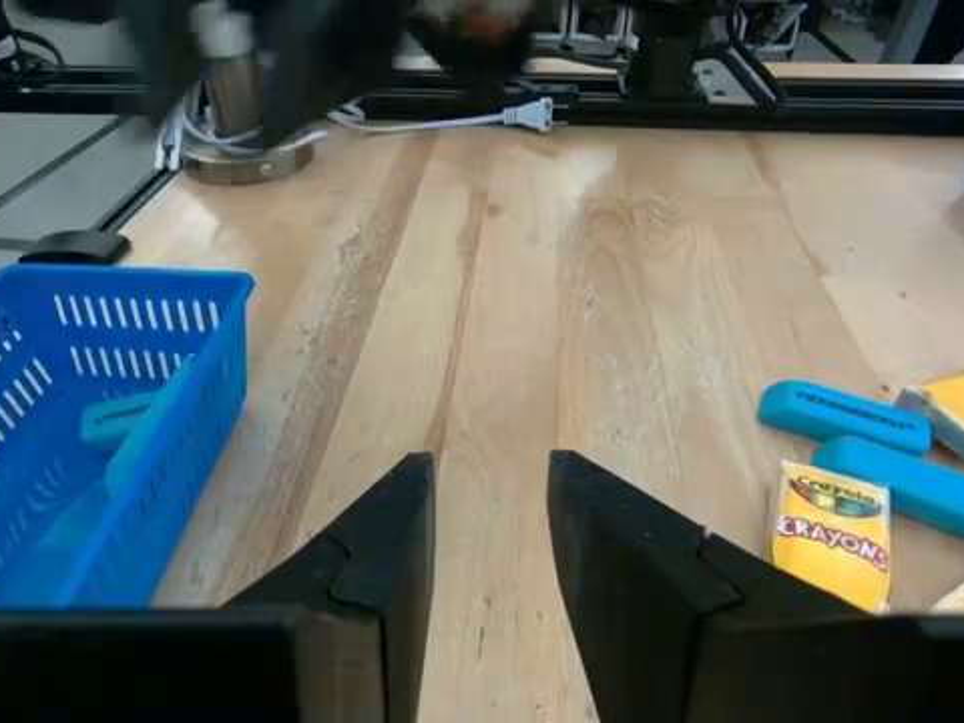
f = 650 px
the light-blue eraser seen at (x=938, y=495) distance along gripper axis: 4.2 inches.
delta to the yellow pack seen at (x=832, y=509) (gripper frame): 5.1 inches right / 2.8 inches down / 3.8 inches forward.
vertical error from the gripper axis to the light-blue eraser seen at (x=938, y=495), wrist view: 2.8 inches down.
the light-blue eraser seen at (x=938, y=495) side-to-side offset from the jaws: 6.9 inches right.
